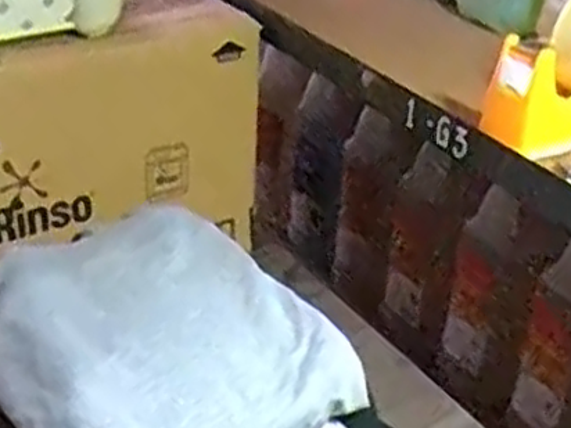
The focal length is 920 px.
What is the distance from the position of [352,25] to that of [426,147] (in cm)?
63.0

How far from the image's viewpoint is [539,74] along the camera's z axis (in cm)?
71.3

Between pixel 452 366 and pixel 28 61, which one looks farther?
pixel 452 366

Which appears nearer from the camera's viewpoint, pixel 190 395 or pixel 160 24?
pixel 190 395

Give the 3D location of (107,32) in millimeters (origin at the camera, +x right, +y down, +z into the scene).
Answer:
(-172, -175, 901)

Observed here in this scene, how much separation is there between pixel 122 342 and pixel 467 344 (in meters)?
0.56

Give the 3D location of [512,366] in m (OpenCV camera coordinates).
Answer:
(0.279, 0.188, 1.123)

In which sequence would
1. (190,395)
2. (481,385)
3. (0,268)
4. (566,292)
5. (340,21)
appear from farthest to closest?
(340,21) > (481,385) > (566,292) > (0,268) > (190,395)

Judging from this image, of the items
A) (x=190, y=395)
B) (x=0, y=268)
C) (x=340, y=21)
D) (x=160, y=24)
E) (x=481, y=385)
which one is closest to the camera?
(x=190, y=395)

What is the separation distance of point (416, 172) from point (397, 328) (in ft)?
0.82

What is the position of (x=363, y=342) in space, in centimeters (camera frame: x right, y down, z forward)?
(7.9, 13.1, 92.9)

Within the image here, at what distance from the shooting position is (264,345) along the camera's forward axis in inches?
29.71

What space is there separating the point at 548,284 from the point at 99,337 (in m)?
0.54

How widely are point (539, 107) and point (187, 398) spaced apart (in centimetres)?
36.0

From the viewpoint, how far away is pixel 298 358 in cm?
75.2

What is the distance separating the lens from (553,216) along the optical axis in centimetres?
101.7

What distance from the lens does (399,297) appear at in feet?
4.17

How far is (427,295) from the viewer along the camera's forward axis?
4.012 ft

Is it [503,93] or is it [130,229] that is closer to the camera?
[503,93]

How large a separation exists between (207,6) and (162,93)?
0.10m

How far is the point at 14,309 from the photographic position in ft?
2.59

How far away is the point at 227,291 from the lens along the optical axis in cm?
81.2

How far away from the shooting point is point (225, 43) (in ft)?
3.10
